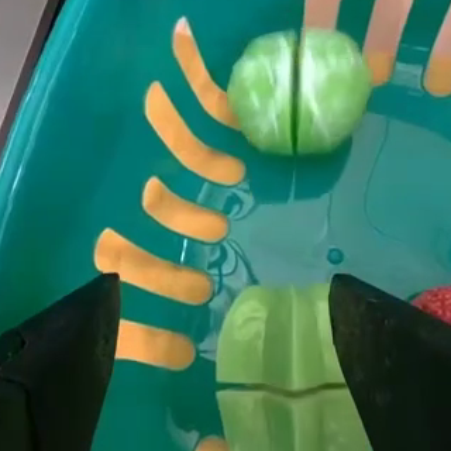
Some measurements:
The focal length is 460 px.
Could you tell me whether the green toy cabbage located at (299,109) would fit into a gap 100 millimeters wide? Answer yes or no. yes
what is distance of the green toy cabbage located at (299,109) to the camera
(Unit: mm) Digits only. 158
